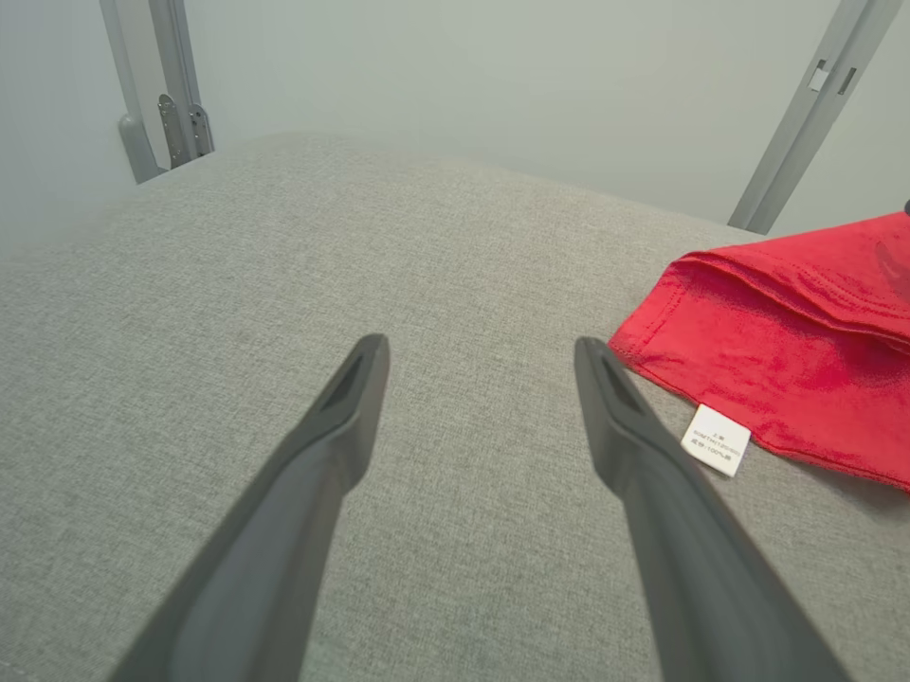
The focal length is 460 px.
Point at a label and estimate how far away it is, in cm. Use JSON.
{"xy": [716, 439], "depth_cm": 22.0}
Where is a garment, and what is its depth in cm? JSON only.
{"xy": [809, 332], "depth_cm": 24.5}
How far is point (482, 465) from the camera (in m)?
0.203
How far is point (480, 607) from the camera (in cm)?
16.7
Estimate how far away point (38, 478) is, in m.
0.182
